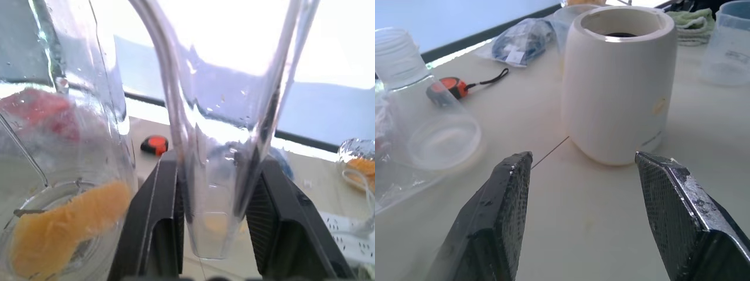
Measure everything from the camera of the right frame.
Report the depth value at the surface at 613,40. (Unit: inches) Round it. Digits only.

8

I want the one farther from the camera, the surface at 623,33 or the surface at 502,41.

surface at 502,41

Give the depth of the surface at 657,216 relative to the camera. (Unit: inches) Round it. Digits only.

3

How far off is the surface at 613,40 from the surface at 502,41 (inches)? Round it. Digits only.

16

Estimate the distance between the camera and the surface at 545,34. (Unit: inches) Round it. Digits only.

21

